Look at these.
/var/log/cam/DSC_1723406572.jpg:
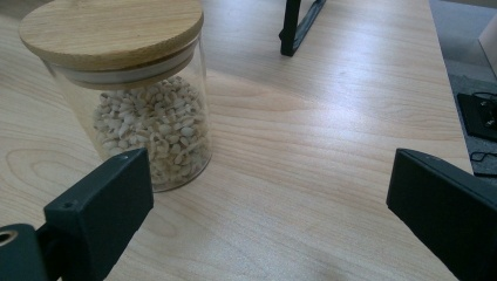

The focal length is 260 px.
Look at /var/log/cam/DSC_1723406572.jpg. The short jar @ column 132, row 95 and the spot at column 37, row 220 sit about 0.094m from each other.
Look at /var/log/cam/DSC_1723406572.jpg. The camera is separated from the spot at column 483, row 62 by 1.480m.
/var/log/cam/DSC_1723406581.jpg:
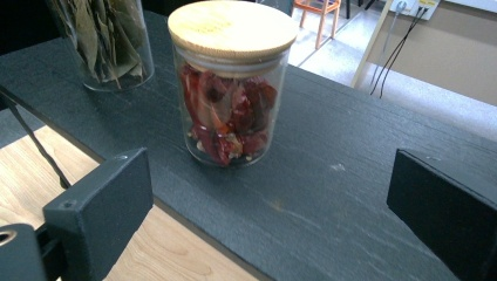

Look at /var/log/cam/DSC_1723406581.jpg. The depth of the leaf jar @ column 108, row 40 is 0.191m.
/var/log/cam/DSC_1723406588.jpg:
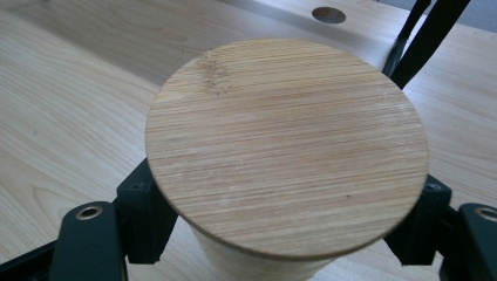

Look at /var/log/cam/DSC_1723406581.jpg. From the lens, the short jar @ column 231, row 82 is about 0.126m away.
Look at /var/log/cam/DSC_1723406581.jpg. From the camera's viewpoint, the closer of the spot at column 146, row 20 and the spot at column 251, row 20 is the spot at column 251, row 20.
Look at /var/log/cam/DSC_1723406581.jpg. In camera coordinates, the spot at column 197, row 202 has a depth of 0.149m.
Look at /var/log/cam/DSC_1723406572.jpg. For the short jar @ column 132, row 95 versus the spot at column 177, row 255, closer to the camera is the short jar @ column 132, row 95.
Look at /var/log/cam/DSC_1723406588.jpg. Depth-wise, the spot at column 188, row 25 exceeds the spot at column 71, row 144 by 0.114m.
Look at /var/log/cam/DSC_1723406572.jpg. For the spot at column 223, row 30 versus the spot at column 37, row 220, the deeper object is the spot at column 223, row 30.
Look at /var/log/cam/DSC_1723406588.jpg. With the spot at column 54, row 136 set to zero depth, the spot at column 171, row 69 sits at 0.057m.
